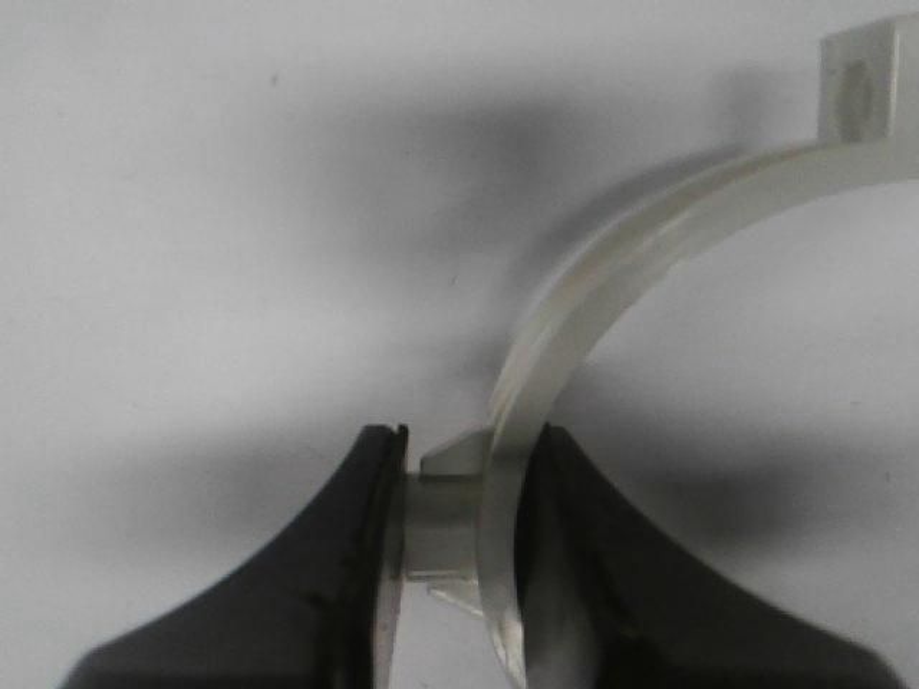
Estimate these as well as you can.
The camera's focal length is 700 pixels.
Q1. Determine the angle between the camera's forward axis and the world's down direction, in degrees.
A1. 10

